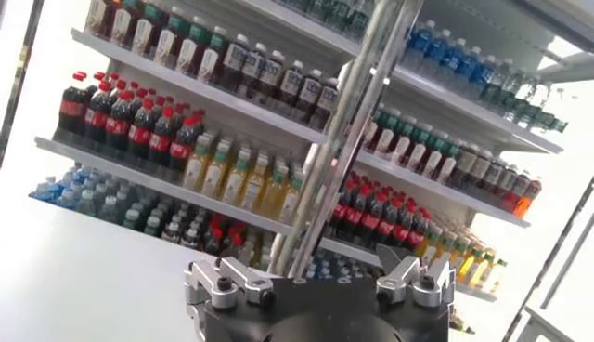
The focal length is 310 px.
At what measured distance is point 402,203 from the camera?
1.255 m

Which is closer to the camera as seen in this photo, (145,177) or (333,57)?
(145,177)

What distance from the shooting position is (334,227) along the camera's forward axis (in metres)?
1.185

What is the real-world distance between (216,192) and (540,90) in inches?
55.03

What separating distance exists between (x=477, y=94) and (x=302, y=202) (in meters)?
0.842

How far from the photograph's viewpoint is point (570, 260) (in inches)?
71.41

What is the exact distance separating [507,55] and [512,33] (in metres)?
0.096

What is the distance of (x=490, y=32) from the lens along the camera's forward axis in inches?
55.31

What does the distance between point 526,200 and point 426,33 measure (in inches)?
32.51

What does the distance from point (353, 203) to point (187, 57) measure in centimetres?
78.5

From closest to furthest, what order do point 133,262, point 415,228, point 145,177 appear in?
1. point 133,262
2. point 145,177
3. point 415,228

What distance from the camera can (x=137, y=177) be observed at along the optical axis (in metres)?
1.012

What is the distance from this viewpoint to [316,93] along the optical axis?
1.107 m

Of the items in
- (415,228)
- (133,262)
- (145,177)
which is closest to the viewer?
(133,262)

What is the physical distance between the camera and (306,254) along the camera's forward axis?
3.414 feet

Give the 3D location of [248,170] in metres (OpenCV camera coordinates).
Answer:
(-0.188, -0.012, 1.114)

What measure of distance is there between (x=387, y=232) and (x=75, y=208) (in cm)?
112.6

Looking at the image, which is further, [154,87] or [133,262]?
[154,87]

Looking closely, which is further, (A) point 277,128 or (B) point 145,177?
(A) point 277,128

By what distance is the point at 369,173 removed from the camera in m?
1.481

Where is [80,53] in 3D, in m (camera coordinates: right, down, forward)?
(-0.981, -0.536, 1.348)

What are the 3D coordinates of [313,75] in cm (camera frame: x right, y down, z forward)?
(4.8, -35.4, 110.2)

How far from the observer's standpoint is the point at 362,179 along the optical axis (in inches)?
54.85
